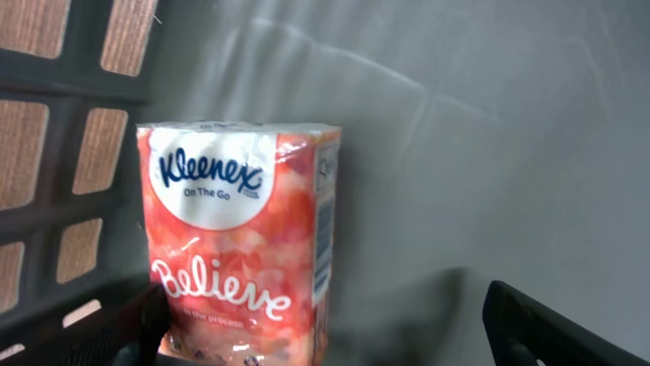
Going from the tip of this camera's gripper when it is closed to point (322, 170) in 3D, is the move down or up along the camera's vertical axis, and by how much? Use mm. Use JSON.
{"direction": "up", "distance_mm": 37}

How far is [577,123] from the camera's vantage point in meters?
0.100

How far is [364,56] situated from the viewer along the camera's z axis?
10.3 cm

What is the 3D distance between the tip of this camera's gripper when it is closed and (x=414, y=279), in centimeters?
3.8

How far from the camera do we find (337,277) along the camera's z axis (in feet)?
0.391

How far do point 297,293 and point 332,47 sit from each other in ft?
0.243

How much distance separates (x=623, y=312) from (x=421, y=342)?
6.7 cm

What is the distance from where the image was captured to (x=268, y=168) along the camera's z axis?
8.0 centimetres

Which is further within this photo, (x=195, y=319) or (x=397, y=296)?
(x=397, y=296)

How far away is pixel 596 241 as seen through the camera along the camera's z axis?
0.106m

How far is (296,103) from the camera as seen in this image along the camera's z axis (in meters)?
0.109

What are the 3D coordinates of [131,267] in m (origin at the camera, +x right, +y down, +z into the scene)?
(-0.078, 0.034, 0.132)

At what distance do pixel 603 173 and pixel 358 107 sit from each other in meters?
0.080

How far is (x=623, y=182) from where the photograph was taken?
102 mm

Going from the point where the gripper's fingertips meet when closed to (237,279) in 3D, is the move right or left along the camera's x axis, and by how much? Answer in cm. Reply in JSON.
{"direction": "left", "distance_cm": 2.2}

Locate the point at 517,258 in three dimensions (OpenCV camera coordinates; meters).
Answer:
(0.065, 0.025, 0.110)

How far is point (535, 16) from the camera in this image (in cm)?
9.6

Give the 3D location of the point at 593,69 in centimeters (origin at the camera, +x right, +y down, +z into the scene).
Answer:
(8.0, -3.4, 9.7)

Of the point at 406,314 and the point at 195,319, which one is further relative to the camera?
the point at 406,314

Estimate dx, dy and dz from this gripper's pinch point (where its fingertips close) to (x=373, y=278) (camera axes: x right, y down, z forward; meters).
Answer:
(0.018, 0.000, 0.022)

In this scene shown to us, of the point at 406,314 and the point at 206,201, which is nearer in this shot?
the point at 206,201

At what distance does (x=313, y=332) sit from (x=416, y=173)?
0.059m

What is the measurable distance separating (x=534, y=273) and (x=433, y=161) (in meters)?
0.052

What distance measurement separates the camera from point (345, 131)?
10.8 cm

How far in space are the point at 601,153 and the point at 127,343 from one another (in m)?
0.144
